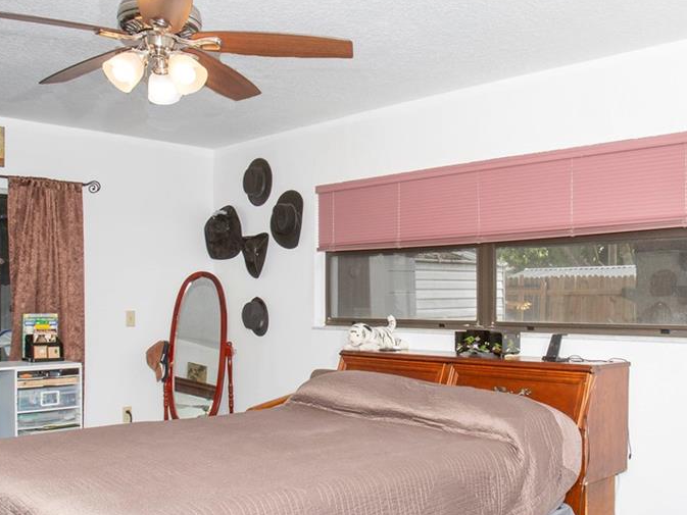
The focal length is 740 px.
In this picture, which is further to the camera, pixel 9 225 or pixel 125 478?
pixel 9 225

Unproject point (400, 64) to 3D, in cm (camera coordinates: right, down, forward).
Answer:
(31, -99, 387)

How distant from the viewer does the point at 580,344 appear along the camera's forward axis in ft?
12.1

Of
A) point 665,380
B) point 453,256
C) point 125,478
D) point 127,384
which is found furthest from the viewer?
point 127,384

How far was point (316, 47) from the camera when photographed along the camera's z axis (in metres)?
2.53

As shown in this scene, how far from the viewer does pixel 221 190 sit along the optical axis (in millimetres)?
6093

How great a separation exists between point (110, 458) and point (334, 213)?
8.99 ft

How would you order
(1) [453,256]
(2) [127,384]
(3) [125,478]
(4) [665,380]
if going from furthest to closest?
(2) [127,384], (1) [453,256], (4) [665,380], (3) [125,478]

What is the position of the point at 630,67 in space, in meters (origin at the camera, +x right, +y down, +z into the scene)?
(1.41, -0.92, 3.55)

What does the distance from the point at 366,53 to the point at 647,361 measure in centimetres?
204

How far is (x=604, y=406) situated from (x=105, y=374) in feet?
12.1

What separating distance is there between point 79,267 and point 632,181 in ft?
12.2

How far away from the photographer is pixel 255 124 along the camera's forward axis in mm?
5269

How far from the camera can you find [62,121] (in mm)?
5271

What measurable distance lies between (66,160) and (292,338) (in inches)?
79.0

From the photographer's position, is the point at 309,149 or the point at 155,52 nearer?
the point at 155,52

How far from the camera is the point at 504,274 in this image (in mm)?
4201

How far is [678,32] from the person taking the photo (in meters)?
3.28

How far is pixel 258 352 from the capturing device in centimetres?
554

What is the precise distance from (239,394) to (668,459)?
10.8 feet

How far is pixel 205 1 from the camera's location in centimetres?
313

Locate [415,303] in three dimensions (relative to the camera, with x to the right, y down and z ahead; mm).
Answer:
(482, 305, 4712)

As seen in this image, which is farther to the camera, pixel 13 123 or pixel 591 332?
pixel 13 123
